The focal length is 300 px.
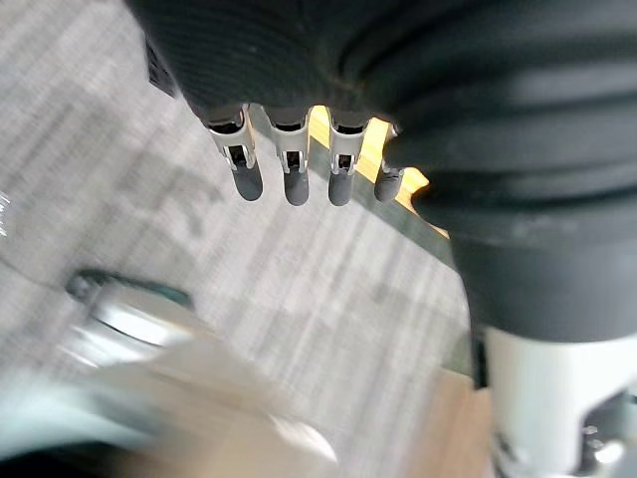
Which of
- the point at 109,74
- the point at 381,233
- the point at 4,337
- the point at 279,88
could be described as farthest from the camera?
the point at 381,233

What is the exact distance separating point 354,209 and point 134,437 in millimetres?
604

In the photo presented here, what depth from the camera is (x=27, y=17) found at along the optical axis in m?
0.46

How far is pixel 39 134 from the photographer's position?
0.46 meters

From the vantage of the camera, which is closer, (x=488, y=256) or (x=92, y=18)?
(x=488, y=256)

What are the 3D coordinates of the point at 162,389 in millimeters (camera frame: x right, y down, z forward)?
(-119, 103, 219)

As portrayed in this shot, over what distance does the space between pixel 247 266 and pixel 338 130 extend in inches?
18.51

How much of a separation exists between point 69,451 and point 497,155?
23.2 cm

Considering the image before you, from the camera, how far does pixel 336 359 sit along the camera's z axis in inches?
26.20

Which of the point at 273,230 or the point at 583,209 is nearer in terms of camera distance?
the point at 583,209

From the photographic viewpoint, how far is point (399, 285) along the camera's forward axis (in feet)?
2.47

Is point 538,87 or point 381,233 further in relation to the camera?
point 381,233

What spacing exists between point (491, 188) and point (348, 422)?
74.6cm

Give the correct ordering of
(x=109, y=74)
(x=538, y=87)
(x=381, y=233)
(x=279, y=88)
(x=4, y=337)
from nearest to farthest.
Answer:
1. (x=538, y=87)
2. (x=279, y=88)
3. (x=4, y=337)
4. (x=109, y=74)
5. (x=381, y=233)

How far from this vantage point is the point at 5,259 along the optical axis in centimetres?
42.9

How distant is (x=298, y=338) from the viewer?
622 mm

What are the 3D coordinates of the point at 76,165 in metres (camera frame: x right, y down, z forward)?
(-0.399, -0.131, 0.479)

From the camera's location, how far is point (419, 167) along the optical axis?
0.190 feet

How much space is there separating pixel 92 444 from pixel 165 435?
0.138ft

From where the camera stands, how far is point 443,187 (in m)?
0.06

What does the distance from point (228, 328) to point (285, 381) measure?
0.16 meters

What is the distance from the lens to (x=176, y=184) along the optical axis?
533 mm

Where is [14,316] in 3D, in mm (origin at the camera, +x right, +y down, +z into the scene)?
(-450, 98, 428)
